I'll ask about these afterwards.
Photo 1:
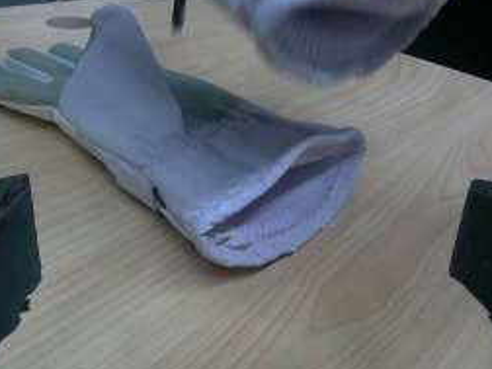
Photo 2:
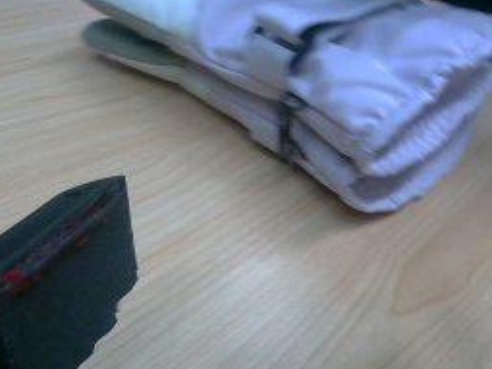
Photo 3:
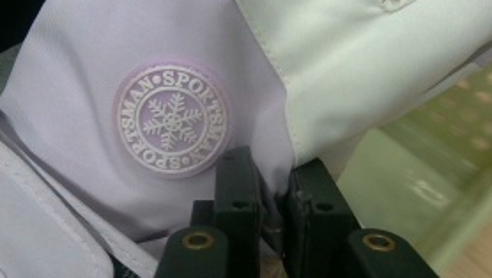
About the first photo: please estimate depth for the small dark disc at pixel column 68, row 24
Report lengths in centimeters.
43 cm
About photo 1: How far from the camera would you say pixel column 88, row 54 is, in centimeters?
23 cm
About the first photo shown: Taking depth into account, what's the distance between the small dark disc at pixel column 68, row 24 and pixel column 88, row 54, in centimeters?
24 cm
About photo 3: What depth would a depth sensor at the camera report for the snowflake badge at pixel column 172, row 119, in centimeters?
9 cm
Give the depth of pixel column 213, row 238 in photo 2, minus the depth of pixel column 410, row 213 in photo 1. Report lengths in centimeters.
-6 cm
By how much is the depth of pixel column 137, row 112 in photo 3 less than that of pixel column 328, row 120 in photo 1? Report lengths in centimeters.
22 cm
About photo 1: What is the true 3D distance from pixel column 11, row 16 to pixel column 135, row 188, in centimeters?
35 cm
